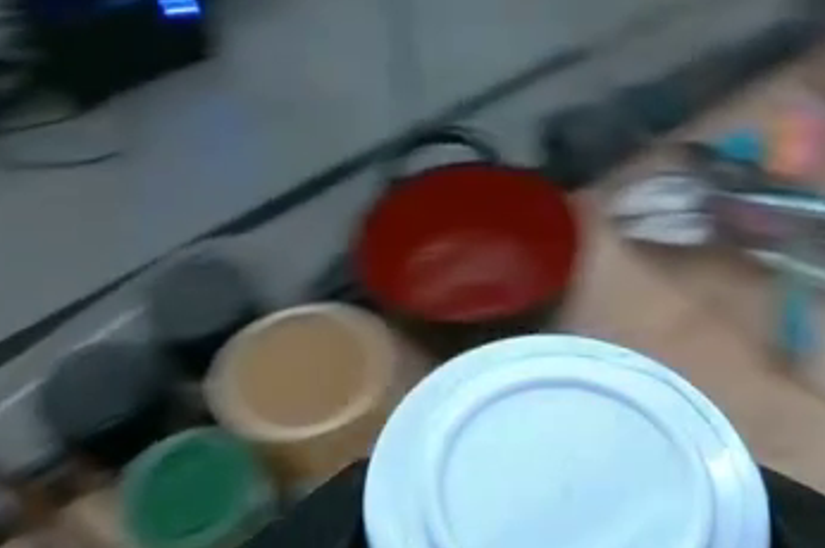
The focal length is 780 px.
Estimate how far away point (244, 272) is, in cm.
29.0
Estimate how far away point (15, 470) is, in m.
0.364
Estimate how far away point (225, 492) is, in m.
0.237
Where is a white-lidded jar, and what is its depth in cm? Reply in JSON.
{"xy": [566, 534], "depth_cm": 7.8}
